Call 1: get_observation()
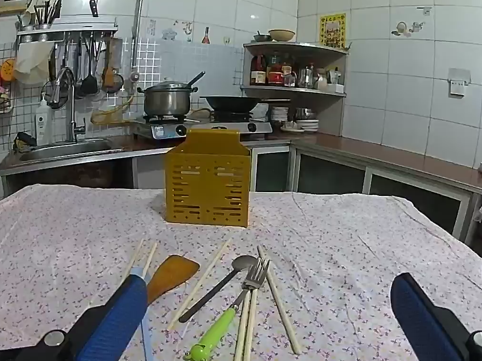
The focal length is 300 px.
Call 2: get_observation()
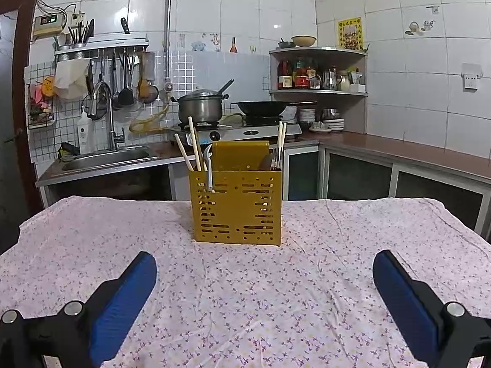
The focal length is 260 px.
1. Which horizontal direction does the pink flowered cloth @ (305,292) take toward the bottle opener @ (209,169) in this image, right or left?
Left
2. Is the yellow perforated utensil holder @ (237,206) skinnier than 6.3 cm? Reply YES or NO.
NO
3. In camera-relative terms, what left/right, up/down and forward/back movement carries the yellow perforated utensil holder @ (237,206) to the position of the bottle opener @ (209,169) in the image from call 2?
Left by 4.2 cm, then up by 5.9 cm, then back by 1.5 cm
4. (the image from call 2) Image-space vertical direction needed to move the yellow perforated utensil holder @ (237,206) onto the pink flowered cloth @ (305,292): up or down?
Down
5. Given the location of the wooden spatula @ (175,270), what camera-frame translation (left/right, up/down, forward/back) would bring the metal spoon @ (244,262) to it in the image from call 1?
Left by 8.8 cm, then down by 0.5 cm, then back by 4.0 cm
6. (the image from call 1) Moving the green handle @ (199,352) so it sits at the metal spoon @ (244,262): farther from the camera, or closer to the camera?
Farther
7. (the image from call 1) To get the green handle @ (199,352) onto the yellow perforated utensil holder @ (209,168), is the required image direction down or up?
Up
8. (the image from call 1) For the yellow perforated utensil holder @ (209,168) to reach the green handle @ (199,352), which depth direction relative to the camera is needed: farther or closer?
Closer
